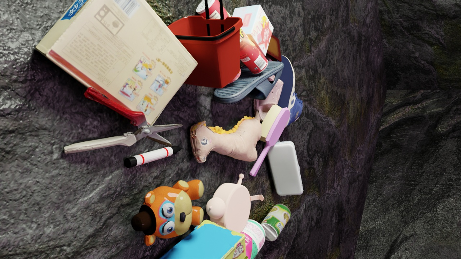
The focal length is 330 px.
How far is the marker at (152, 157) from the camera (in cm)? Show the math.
Edge pixels: (123, 164), (181, 147)
Real span across the view ≈ 11.8 cm
Apparent span = sqrt((181 - 123)^2 + (164 - 147)^2) = 60 px
Depth = focal length * real span / apparent span = 330 * 11.8 / 60 = 64.9 cm
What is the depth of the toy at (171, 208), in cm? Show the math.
Edge pixels: (131, 219), (202, 195)
Real span across the view ≈ 14.6 cm
Apparent span = sqrt((202 - 131)^2 + (219 - 195)^2) = 75 px
Depth = focal length * real span / apparent span = 330 * 14.6 / 75 = 64.2 cm
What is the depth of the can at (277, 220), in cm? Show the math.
Edge pixels: (287, 206), (265, 239)
Real span across the view ≈ 12.8 cm
Apparent span = sqrt((287 - 265)^2 + (239 - 206)^2) = 40 px
Depth = focal length * real span / apparent span = 330 * 12.8 / 40 = 105.6 cm
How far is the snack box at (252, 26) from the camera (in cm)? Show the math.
Edge pixels: (234, 9), (266, 53)
Real span across the view ≈ 14.3 cm
Apparent span = sqrt((266 - 234)^2 + (53 - 9)^2) = 54 px
Depth = focal length * real span / apparent span = 330 * 14.3 / 54 = 87.4 cm
